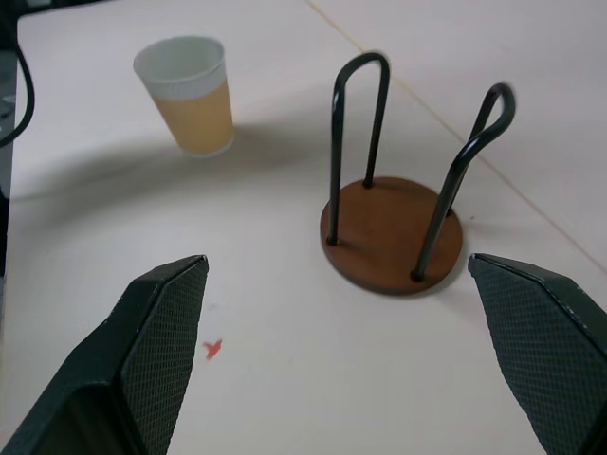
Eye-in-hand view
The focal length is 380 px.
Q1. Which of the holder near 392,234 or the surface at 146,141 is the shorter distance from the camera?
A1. holder near 392,234

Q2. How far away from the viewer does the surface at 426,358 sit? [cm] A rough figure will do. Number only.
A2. 23

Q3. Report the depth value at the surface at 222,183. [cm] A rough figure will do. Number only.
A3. 33

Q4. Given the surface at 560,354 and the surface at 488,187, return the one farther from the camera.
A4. surface at 488,187

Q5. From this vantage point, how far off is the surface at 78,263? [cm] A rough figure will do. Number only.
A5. 29

